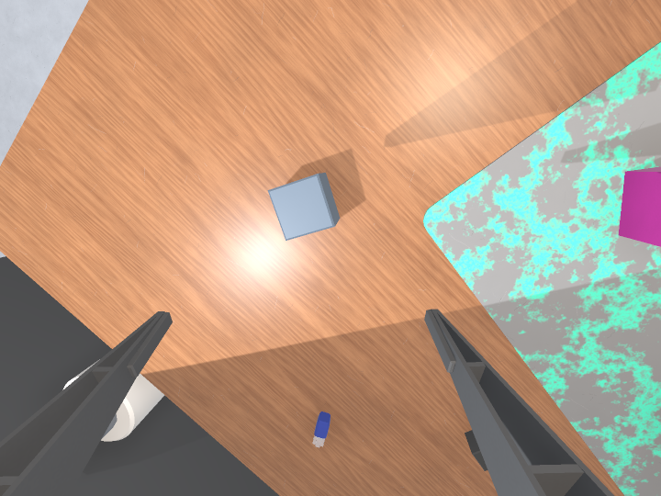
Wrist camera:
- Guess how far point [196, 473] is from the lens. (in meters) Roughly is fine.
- 0.39 m
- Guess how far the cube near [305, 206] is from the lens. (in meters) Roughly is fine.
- 0.21 m
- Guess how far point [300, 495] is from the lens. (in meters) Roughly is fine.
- 0.35 m
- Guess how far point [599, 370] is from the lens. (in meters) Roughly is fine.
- 0.26 m
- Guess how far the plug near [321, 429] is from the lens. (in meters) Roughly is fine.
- 0.30 m
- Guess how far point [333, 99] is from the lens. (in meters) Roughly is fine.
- 0.23 m
